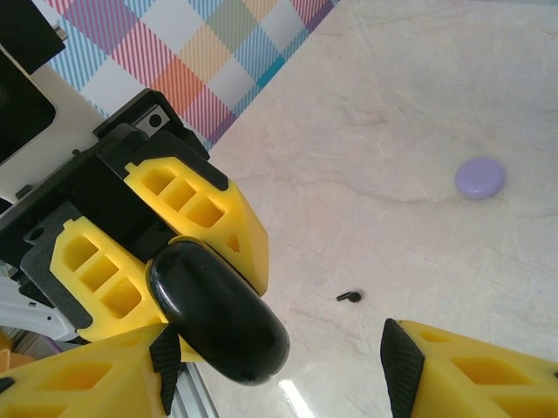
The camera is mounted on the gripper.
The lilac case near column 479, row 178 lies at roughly 15.1 in from the camera.
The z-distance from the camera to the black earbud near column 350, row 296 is 16.4 in.
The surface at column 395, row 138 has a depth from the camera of 19.5 in.
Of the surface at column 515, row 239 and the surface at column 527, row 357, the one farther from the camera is the surface at column 515, row 239.
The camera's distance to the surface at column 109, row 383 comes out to 2.4 in.
